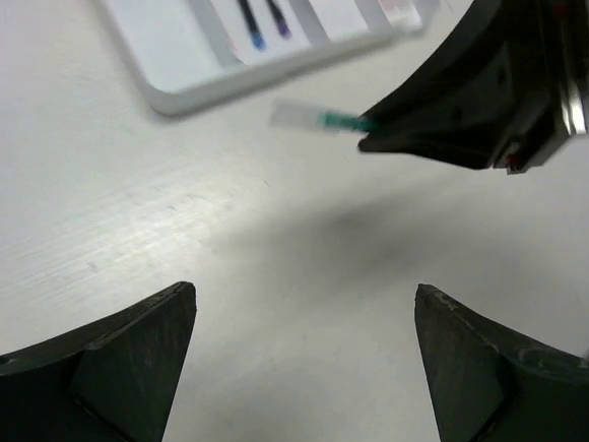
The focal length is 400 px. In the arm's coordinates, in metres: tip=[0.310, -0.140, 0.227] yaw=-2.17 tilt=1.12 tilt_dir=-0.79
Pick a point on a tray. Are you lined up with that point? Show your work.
Tray: at (188, 100)
Spot straight below the gripper: (222, 312)
Gap right in the picture: about -0.043 m
Gap up in the picture: about 0.183 m
Picture right, in the arm's axes = (cos(yaw), sin(yaw)) = (cos(-2.17), sin(-2.17)) = (-0.564, -0.826)
Picture up, in the arm's axes = (-sin(yaw), cos(yaw)) = (0.826, -0.564)
Move = gap right * picture right + gap up * picture up = -0.043 * (-0.564, -0.826) + 0.183 * (0.826, -0.564) = (0.175, -0.068) m
New position = tip + move = (0.310, -0.140) + (0.175, -0.068) = (0.485, -0.208) m
Distance to move = sqrt(0.175^2 + (-0.068)^2) = 0.188 m
Lined up (within 0.02 m)? 0.188 >= 0.02, so no
